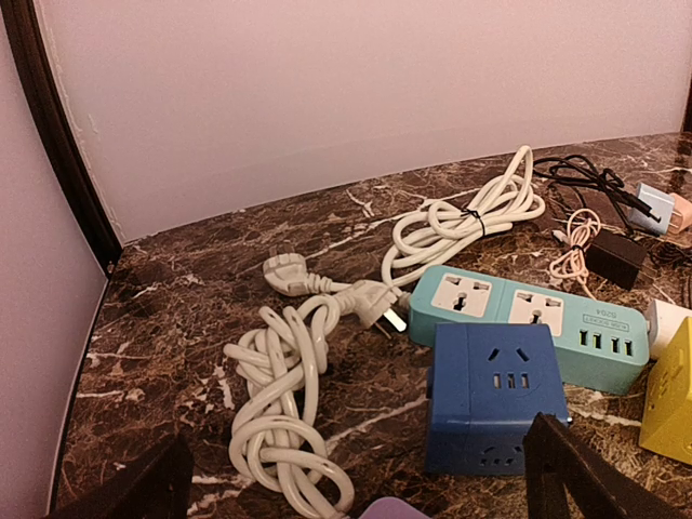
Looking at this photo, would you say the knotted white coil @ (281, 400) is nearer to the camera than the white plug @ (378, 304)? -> Yes
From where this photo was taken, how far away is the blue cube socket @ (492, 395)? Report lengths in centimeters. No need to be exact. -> 14 centimeters
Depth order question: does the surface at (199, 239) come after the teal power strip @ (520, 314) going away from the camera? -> Yes
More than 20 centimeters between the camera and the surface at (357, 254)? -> Yes
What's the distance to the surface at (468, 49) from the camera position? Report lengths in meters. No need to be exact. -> 0.41 meters
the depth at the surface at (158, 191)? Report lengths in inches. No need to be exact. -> 17 inches
